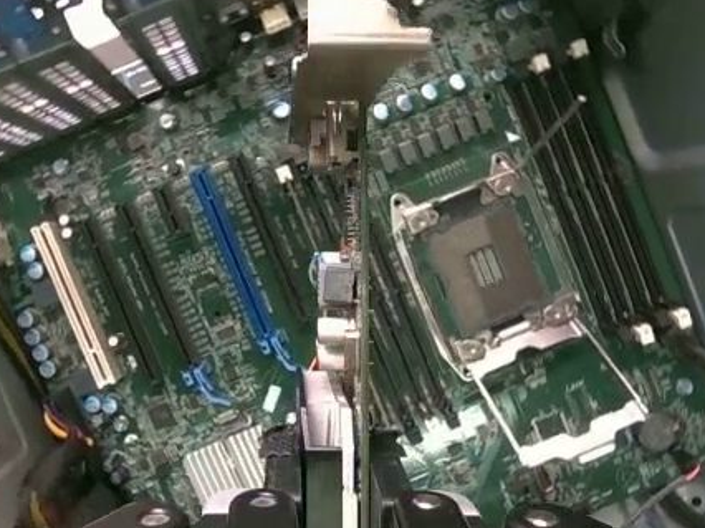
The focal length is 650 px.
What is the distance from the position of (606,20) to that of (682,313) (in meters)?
0.147

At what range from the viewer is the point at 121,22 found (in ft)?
0.709

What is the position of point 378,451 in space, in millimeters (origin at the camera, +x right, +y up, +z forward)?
(5, -40, 142)

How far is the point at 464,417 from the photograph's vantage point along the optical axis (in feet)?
1.120

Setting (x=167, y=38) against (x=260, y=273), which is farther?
(x=260, y=273)

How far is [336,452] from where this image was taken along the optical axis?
138 millimetres

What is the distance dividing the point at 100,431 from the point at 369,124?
20.7 centimetres

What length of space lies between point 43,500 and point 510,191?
257 millimetres

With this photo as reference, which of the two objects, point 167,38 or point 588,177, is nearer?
point 167,38

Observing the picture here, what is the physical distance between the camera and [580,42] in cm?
32.1

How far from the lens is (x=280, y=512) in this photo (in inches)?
3.99

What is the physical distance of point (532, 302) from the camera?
0.341 m

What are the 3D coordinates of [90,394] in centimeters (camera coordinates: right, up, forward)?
(-13.2, -6.6, 31.8)

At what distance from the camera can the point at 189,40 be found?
0.261 meters

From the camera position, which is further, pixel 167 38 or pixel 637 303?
pixel 637 303

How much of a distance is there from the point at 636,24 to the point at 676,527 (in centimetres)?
26.8

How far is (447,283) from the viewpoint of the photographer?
1.103 feet

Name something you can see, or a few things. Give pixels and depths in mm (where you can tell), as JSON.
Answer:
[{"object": "open CPU socket", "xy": [485, 268], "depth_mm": 340}, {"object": "gpu", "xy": [331, 318]}, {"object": "bracket", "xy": [348, 27]}]
